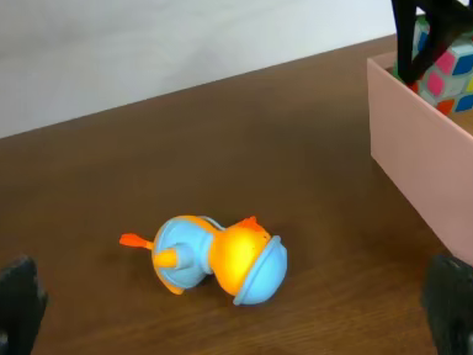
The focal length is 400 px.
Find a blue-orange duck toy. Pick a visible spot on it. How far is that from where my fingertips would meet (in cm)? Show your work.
Where the fingertips would meet: pixel (233, 277), depth ≈ 9.5 cm
Blue-orange duck toy: pixel (198, 249), depth ≈ 27.7 cm
Ahead = object depth - fingertip depth = 27.7 - 9.5 = 18.2 cm
Right of the fingertips ≈ -2.6 cm
Down from the fingertips ≈ 4.5 cm
Total distance = √(ahead² + right² + down²) = √(18.2² + (-2.6)² + 4.5²) = 18.9 cm
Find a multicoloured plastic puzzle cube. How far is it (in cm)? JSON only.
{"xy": [461, 84], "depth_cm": 28.6}
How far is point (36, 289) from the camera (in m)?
0.09
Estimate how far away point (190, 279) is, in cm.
28.5
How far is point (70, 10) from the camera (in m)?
0.56
